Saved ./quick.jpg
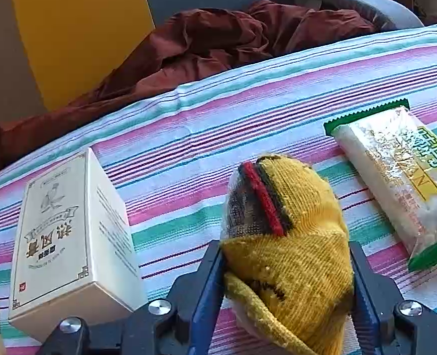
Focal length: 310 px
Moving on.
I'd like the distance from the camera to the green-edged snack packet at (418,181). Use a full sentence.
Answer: The range from the camera to the green-edged snack packet at (418,181) is 125 mm.
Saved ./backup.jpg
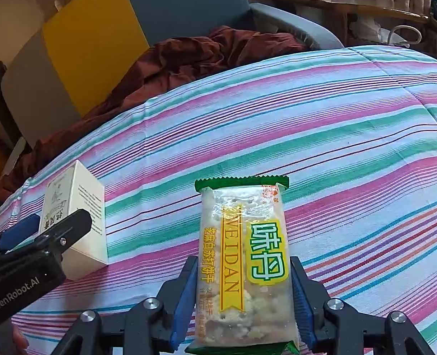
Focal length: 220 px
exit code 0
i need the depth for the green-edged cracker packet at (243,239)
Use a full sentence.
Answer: Seen from the camera, the green-edged cracker packet at (243,239) lies at a depth of 111 mm.
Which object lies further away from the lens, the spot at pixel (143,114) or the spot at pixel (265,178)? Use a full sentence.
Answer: Of the pair the spot at pixel (143,114) and the spot at pixel (265,178), the one farther out is the spot at pixel (143,114).
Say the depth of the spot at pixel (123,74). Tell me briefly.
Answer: The depth of the spot at pixel (123,74) is 705 mm.
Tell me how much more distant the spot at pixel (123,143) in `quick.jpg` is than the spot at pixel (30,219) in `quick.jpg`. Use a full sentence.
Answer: From the viewpoint, the spot at pixel (123,143) in `quick.jpg` is farther than the spot at pixel (30,219) in `quick.jpg` by approximately 118 mm.
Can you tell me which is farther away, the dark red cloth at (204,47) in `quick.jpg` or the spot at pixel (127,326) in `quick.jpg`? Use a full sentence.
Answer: For the dark red cloth at (204,47) in `quick.jpg` versus the spot at pixel (127,326) in `quick.jpg`, the deeper object is the dark red cloth at (204,47) in `quick.jpg`.
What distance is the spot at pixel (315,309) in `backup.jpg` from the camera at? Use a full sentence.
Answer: The distance between the camera and the spot at pixel (315,309) in `backup.jpg` comes out to 65 mm.
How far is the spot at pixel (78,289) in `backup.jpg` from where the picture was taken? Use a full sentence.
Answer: The z-distance from the camera to the spot at pixel (78,289) in `backup.jpg` is 157 mm.
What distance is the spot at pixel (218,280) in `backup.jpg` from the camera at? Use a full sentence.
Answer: The distance from the camera to the spot at pixel (218,280) in `backup.jpg` is 97 mm.
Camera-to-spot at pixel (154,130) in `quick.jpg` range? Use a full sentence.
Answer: The spot at pixel (154,130) in `quick.jpg` sits 258 mm from the camera.
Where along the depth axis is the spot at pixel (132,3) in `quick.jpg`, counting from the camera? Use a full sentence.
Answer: The spot at pixel (132,3) in `quick.jpg` sits 674 mm from the camera.
